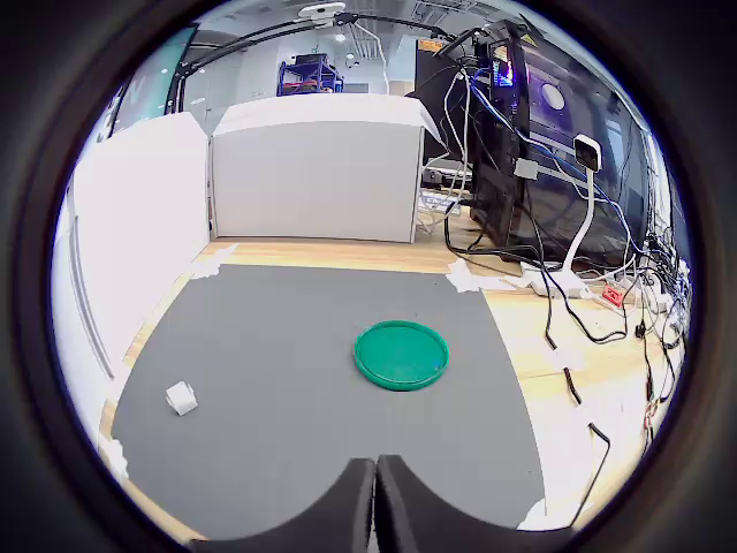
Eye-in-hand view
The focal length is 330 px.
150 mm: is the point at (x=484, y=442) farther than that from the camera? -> Yes
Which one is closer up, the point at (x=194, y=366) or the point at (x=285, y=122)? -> The point at (x=194, y=366)
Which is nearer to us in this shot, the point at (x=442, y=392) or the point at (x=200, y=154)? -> The point at (x=442, y=392)
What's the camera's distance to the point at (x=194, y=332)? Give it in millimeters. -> ~299 mm
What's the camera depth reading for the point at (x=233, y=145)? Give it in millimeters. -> ~416 mm
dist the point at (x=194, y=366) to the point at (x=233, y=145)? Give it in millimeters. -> ~341 mm
